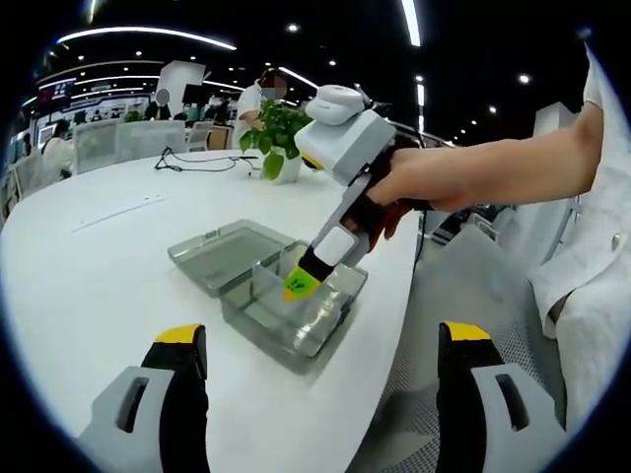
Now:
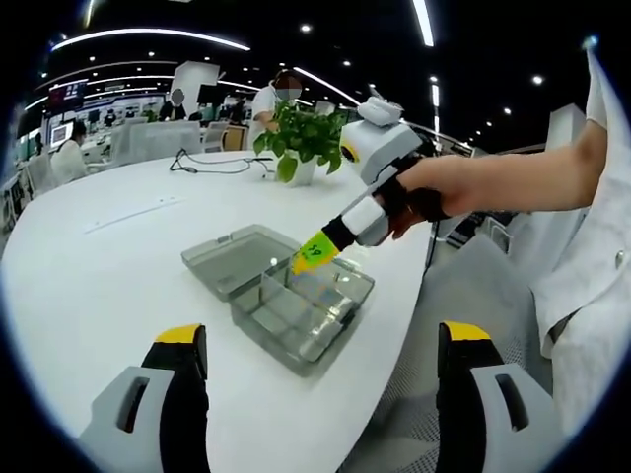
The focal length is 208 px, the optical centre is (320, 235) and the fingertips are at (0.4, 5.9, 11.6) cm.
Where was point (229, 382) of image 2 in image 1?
[224, 382]
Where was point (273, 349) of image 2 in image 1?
[268, 346]
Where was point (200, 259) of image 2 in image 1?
[188, 255]
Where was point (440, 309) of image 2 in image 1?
[433, 301]
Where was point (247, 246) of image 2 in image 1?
[236, 241]
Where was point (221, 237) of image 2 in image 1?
[209, 233]
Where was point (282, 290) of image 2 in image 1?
[274, 284]
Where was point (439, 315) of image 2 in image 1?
[433, 307]
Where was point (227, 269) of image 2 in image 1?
[216, 264]
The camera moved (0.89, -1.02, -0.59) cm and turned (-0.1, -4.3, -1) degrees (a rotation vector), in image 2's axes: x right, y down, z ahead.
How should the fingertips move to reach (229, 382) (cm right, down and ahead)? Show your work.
Match in image 1: (224, 382)
Lens distortion: too large to triangulate
Estimated depth ≈ 15.0 cm
Right of the camera ≈ -8.9 cm
Down from the camera ≈ 14.4 cm
From the fingertips = (right, down, depth) - fingertips = (-8.9, 14.4, 15.0) - (0.4, 5.9, 11.6) = (-9.3, 8.5, 3.4) cm
If I closed now, would that point be between the fingertips? no
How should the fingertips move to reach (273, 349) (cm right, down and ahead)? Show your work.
Match in image 1: (268, 346)
Lens distortion: too large to triangulate
Estimated depth ≈ 19.7 cm
Right of the camera ≈ -5.1 cm
Down from the camera ≈ 12.4 cm
From the fingertips = (right, down, depth) - fingertips = (-5.1, 12.4, 19.7) - (0.4, 5.9, 11.6) = (-5.5, 6.5, 8.1) cm
If I closed now, would that point be between the fingertips? no
